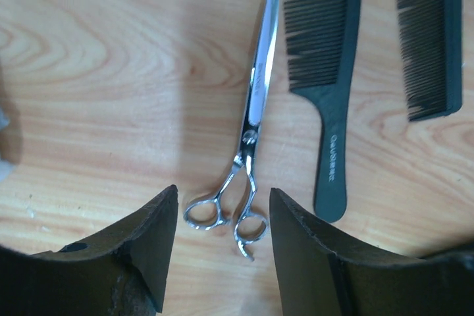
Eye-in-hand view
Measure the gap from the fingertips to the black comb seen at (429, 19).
13.2 cm
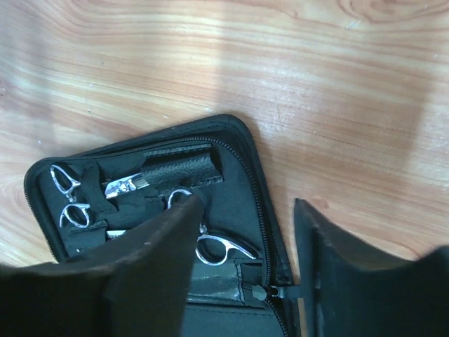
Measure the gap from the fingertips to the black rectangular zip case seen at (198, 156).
4.3 cm
